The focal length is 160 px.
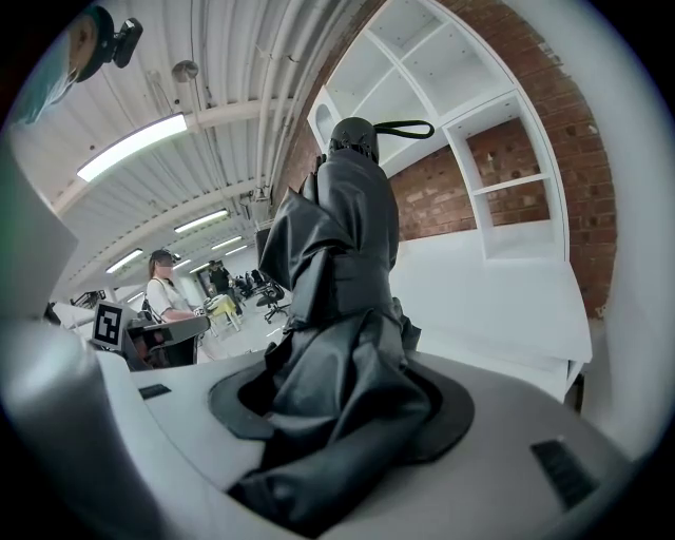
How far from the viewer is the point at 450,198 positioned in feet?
2.382

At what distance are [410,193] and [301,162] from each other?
166.1cm

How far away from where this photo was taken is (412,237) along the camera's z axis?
3.446 feet

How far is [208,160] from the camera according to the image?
1771mm

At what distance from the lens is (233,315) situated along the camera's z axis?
3064mm

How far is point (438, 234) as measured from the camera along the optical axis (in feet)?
2.882

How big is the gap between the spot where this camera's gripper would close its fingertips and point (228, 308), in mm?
3718

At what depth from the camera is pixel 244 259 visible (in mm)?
3979

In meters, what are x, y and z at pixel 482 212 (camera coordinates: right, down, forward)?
(0.527, -0.205, 0.453)

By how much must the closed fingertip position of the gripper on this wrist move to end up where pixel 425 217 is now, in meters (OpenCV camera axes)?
(0.549, -0.369, 0.801)

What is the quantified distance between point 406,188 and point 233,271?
4.509 m

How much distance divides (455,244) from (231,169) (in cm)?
343.9

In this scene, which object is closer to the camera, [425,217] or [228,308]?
[425,217]

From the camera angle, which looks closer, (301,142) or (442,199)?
(442,199)

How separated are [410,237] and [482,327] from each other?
0.887 metres

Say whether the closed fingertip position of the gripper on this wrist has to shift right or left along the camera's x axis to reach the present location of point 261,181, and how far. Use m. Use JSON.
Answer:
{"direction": "left", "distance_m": 1.441}

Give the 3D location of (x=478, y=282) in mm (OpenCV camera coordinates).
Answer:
(427, 44, 398)

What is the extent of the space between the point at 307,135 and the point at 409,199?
1.480 metres

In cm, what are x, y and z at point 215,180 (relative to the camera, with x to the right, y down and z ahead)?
(-233.6, -164.9, 234.4)

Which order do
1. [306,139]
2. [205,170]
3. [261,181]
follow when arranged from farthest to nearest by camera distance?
1. [261,181]
2. [205,170]
3. [306,139]

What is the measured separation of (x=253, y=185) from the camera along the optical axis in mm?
3001

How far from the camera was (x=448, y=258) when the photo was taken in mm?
647

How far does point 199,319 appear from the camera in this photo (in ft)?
0.650

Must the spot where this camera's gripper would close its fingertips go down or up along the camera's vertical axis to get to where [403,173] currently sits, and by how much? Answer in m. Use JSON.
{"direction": "up", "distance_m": 0.655}

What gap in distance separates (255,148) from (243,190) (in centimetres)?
112.9

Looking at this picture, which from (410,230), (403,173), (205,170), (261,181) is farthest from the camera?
(261,181)
